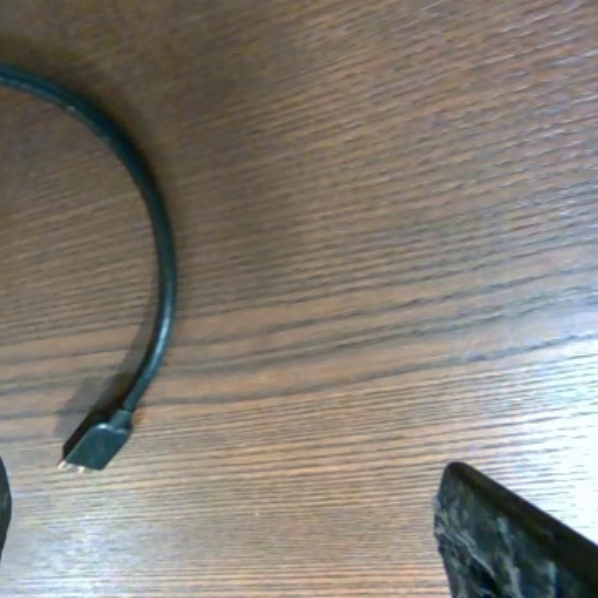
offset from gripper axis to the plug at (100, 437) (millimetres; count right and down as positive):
(-42, 46)
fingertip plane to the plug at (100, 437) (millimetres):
71
